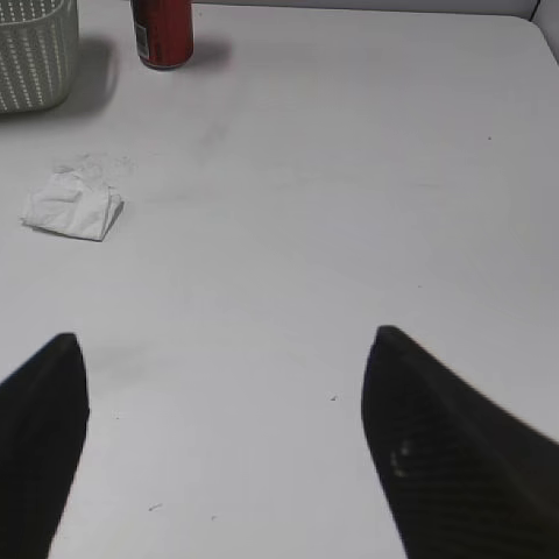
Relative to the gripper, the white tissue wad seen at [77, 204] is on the left.
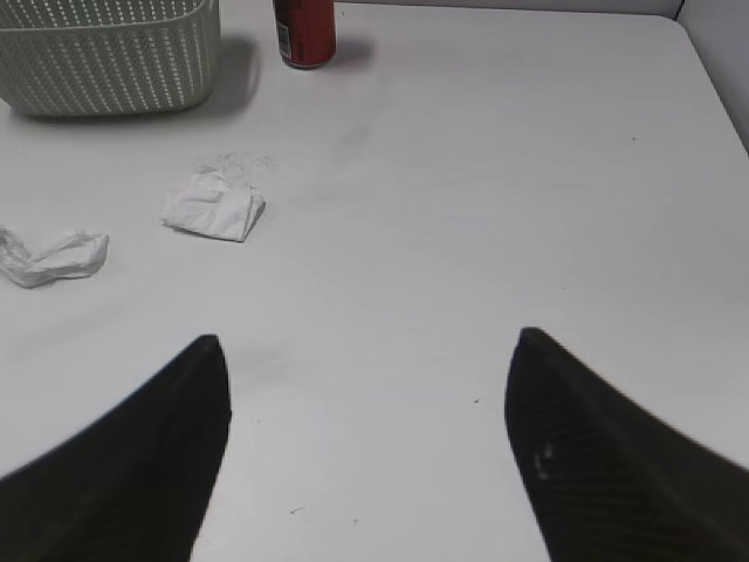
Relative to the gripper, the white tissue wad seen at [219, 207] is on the left.
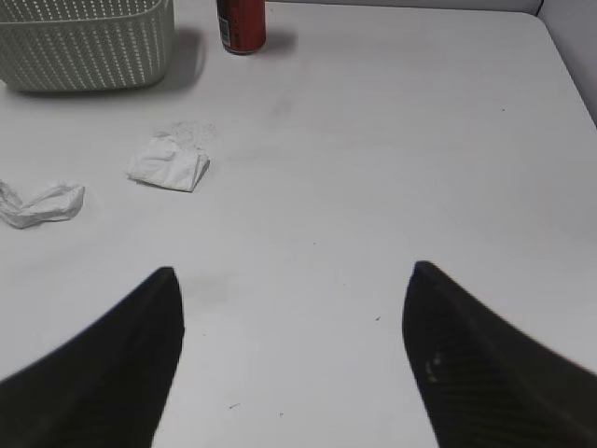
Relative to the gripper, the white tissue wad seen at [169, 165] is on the left.
